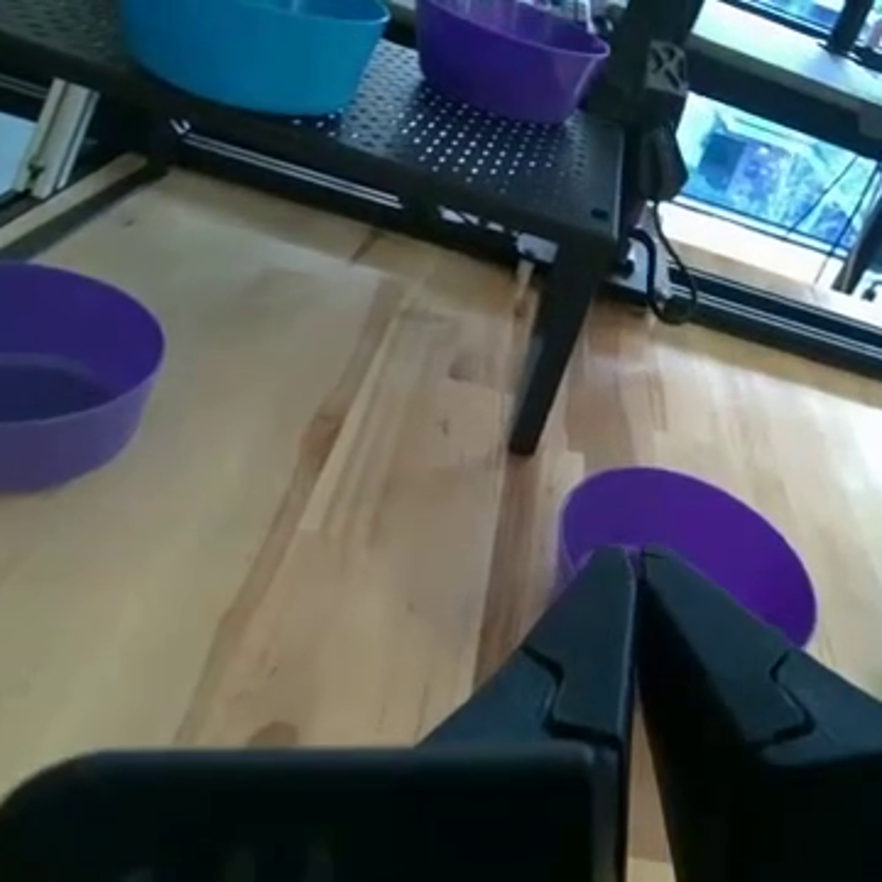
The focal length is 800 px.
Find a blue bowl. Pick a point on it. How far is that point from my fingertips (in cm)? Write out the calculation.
Where the fingertips would meet: pixel (639, 578), depth ≈ 10.9 cm
Blue bowl: pixel (268, 57), depth ≈ 31.8 cm
Forward = object depth - fingertip depth = 31.8 - 10.9 = 20.9 cm
Right of the fingertips ≈ -13.0 cm
Down from the fingertips ≈ -17.4 cm
Distance = √(forward² + right² + down²) = √(20.9² + (-13.0)² + (-17.4)²) = 30.1 cm
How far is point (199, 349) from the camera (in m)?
0.42
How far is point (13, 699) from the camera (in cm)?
25.3
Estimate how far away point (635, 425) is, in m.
0.50
